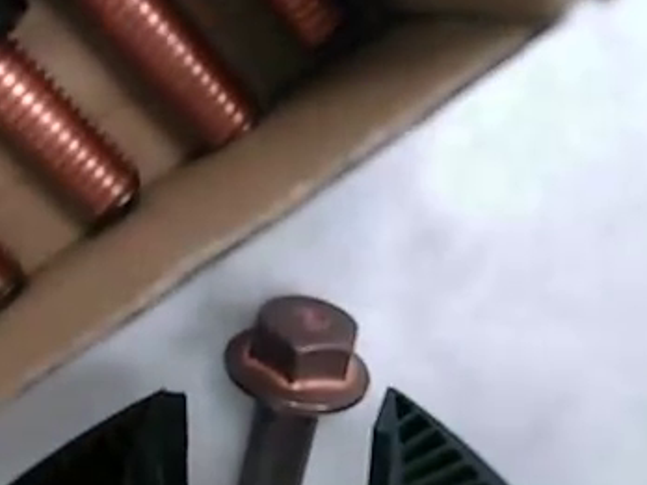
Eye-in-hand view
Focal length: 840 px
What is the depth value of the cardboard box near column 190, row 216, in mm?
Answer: 82 millimeters.
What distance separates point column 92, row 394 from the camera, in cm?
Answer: 12.8 centimeters.
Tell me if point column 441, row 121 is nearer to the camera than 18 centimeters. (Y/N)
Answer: Y.
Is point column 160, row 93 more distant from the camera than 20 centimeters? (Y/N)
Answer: N.
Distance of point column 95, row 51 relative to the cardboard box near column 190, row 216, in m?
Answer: 0.036 meters.
